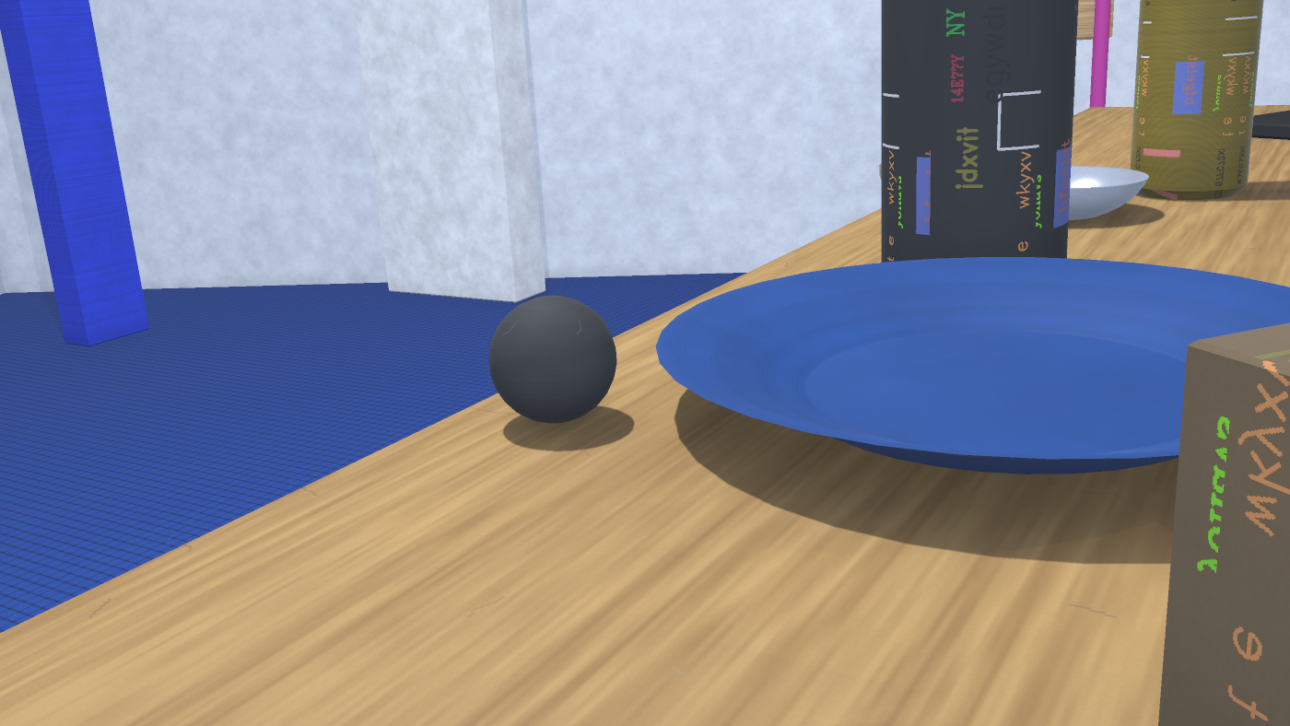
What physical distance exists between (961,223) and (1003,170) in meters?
0.027

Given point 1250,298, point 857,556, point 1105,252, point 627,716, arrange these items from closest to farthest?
point 627,716
point 857,556
point 1250,298
point 1105,252

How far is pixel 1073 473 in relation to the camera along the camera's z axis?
30.5cm

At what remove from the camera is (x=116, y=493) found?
2.093 m

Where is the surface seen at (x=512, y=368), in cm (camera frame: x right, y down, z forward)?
(-3.9, 0.2, 34.9)

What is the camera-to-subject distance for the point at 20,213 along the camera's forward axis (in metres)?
3.809

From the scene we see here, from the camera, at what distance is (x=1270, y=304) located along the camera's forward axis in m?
0.386

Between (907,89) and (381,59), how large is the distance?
10.079 ft

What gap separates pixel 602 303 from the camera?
3263mm

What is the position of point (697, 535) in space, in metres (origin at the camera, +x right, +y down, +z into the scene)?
(0.013, 0.042, 0.284)

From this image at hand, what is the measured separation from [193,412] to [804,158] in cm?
183.4

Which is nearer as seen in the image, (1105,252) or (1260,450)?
(1260,450)

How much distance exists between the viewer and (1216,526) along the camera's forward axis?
157 mm

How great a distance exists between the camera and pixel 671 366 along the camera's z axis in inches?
13.64

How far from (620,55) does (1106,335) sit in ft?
10.269

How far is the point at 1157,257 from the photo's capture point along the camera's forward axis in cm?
54.2

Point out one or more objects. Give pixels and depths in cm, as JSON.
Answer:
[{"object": "plate", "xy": [970, 357], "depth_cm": 39.7}]

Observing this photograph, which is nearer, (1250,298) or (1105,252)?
(1250,298)
